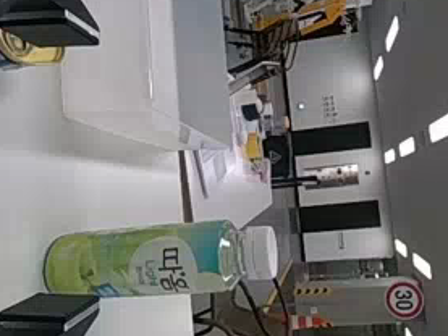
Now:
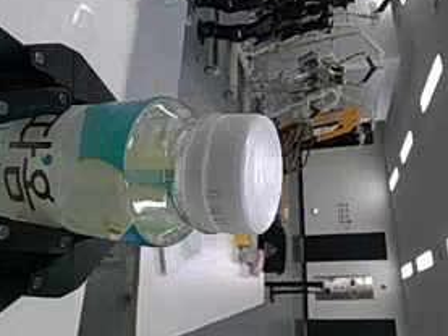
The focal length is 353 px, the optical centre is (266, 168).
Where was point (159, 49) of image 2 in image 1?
[201, 10]
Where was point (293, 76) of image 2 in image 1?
out of view
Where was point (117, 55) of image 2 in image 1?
[164, 22]
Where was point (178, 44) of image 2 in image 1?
[219, 4]
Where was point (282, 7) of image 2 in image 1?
out of view
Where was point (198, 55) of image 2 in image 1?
out of view
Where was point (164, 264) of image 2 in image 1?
[205, 189]
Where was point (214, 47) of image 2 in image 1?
out of view
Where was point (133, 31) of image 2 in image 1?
out of view
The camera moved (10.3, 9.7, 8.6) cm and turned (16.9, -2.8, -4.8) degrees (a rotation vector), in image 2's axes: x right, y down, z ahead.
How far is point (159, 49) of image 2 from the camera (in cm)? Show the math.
Match in image 1: (201, 10)
Lens distortion: small
Corrected for the turn = (201, 10) rotated by (-16.9, 2.8, 4.8) degrees = (231, 120)
Shift in x = 231 - 159 = 72 px
Pixels from centre = 231 - 266 = -35 px
Depth = (focal length * move right - pixels from centre * move ahead) / shift = (353 * 10.3 - (-35) * 8.6) / 72 = (3635.9 - (-301)) / 72 = 3936.9 / 72 = 54.7 cm
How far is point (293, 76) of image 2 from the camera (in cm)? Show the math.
Match in image 1: out of view, so can't triangulate
Estimated depth ≈ 412.5 cm
